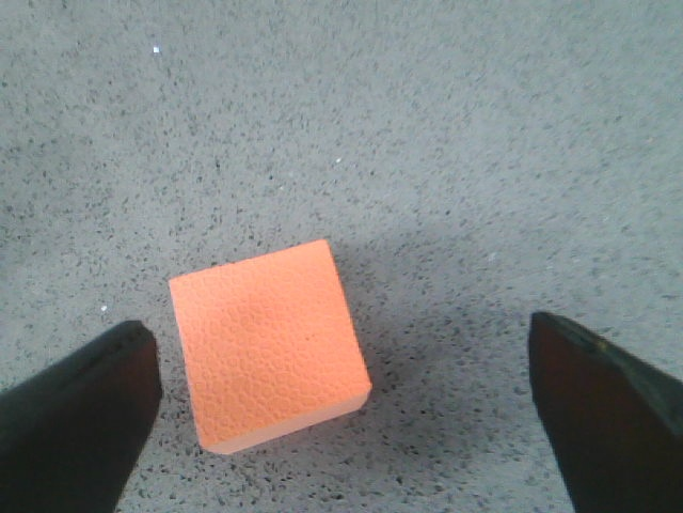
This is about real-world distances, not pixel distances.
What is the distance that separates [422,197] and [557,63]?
0.432ft

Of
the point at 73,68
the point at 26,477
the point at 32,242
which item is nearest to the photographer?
the point at 26,477

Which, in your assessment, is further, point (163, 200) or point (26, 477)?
point (163, 200)

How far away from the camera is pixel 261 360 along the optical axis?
0.178 metres

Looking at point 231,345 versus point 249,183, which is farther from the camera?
point 249,183

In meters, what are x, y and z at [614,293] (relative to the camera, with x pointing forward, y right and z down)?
(0.263, 0.135, 0.030)

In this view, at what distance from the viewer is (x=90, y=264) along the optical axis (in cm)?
25.2

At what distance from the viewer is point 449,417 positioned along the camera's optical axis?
234mm

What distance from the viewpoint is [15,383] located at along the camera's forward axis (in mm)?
227

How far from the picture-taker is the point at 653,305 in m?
0.262

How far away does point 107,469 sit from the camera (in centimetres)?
8.0

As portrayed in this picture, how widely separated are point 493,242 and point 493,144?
60mm

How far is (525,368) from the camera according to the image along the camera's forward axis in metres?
0.245

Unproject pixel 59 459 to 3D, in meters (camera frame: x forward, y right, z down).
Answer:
(0.069, -0.037, 0.029)

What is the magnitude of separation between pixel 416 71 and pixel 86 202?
19.8 cm

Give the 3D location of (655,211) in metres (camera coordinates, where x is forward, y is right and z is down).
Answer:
(0.285, 0.169, -0.012)

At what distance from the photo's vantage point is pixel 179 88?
29.9 cm

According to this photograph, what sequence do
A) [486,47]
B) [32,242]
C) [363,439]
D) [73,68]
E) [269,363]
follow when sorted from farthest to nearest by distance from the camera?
[486,47], [73,68], [32,242], [363,439], [269,363]

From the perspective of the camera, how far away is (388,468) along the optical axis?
8.80 inches

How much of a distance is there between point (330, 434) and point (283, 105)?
0.177 metres

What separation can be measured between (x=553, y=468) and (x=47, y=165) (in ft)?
0.928

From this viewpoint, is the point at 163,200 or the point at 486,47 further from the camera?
the point at 486,47

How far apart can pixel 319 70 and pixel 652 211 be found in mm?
201
